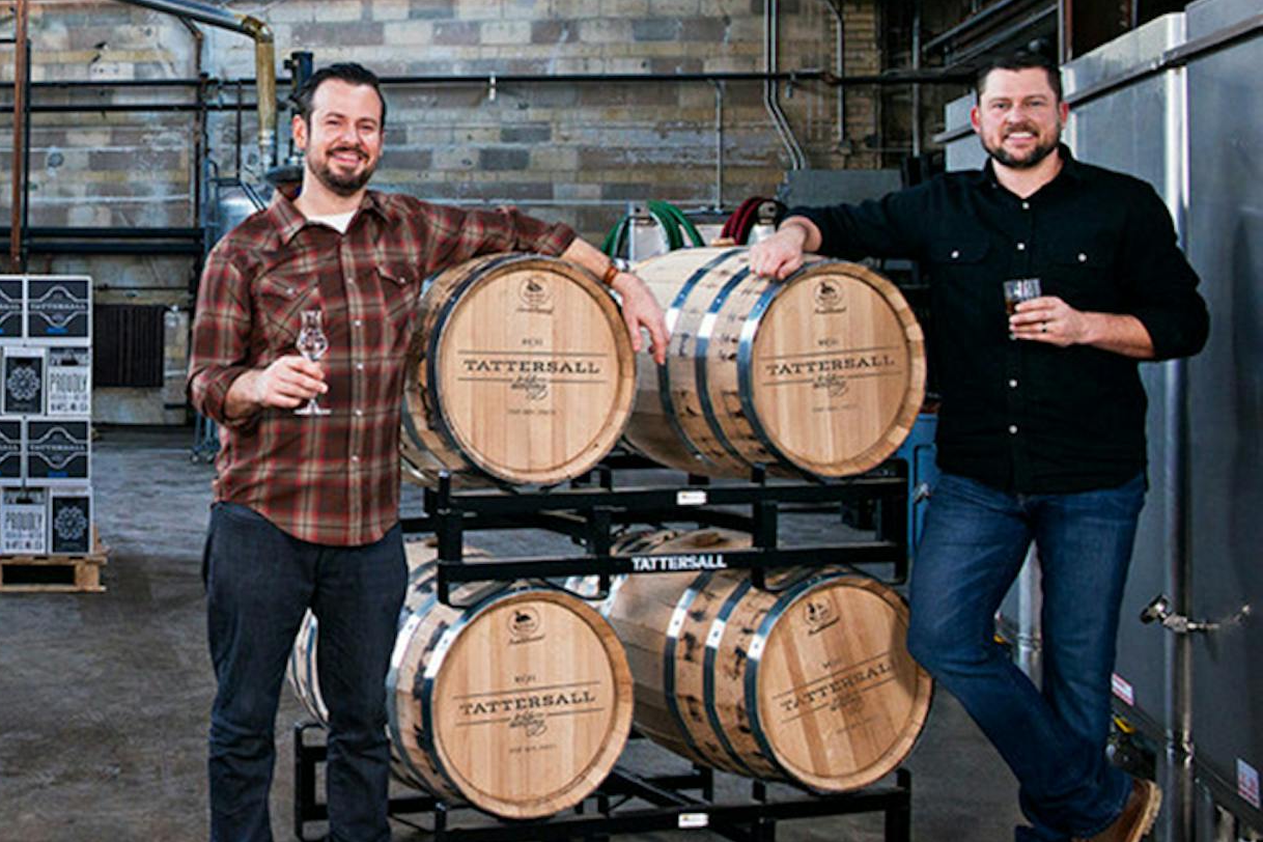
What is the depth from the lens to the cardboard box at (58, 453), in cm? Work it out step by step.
Opposite edges: (25, 449), (90, 449)
Real size across the line of sight ≈ 32.1 cm
Size in pixels = 90 - 25 = 65 px
Focal length ≈ 1450 px
Distance = focal length * real size / size in pixels = 1450 * 32.1 / 65 = 716.1 cm
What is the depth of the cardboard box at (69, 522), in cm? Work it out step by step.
Opposite edges: (71, 489), (71, 556)
Real size across the line of sight ≈ 33.3 cm
Size in pixels = 556 - 489 = 67 px
Distance = focal length * real size / size in pixels = 1450 * 33.3 / 67 = 720.7 cm
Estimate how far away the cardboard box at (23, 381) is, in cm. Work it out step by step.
Opposite edges: (23, 347), (21, 414)
Real size across the line of sight ≈ 32.8 cm
Size in pixels = sqrt((23 - 21)^2 + (414 - 347)^2) = 67 px
Distance = focal length * real size / size in pixels = 1450 * 32.8 / 67 = 709.9 cm
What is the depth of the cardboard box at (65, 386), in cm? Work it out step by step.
Opposite edges: (68, 346), (68, 417)
Real size across the line of sight ≈ 35.0 cm
Size in pixels = 417 - 346 = 71 px
Distance = focal length * real size / size in pixels = 1450 * 35.0 / 71 = 714.8 cm
